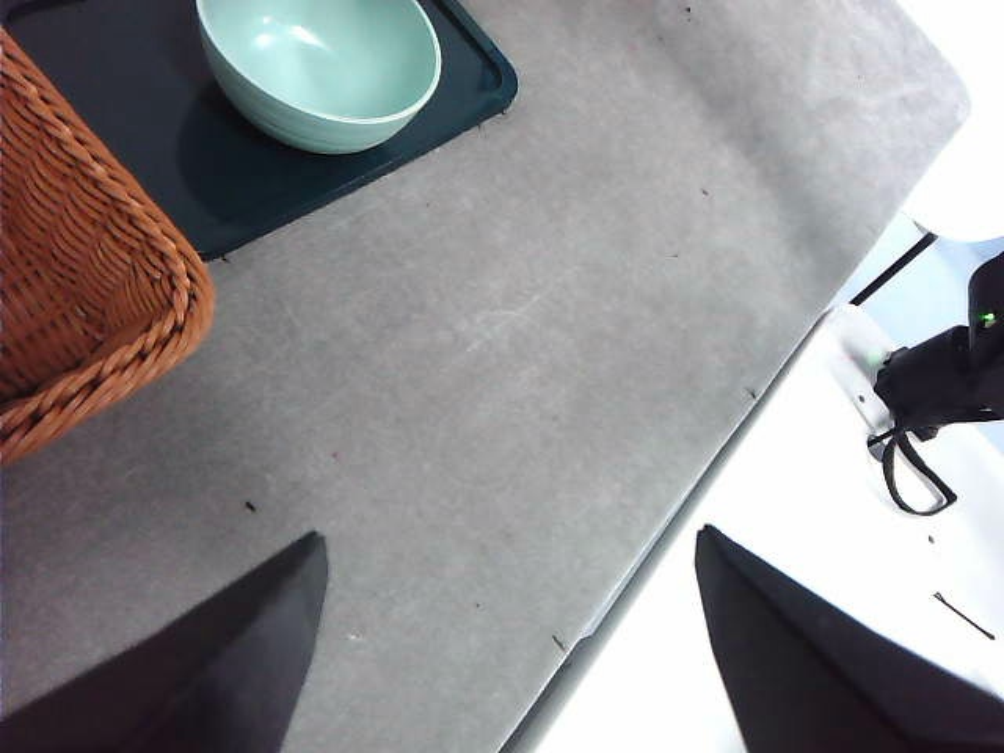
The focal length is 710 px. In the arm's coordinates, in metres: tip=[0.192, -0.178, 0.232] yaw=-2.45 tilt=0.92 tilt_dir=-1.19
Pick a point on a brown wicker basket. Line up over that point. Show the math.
Brown wicker basket: pixel (105, 305)
Spot straight below the gripper: (325, 679)
Gap right in the image ≈ -0.111 m
Gap up in the image ≈ 0.134 m
Image right, in the arm's axes = (cos(yaw), sin(yaw)) = (cos(-2.45), sin(-2.45)) = (-0.770, -0.638)
Image up, in the arm's axes = (-sin(yaw), cos(yaw)) = (0.638, -0.770)
Move = gap right · image right + gap up · image up = -0.111 · (-0.770, -0.638) + 0.134 · (0.638, -0.770) = (0.171, -0.032) m
Target = tip + move = (0.192, -0.178) + (0.171, -0.032) = (0.363, -0.210) m
Distance to move = √(0.171² + (-0.032)²) = 0.174 m
Lined up already (within 0.02 m)? 0.174 ≥ 0.02, so no
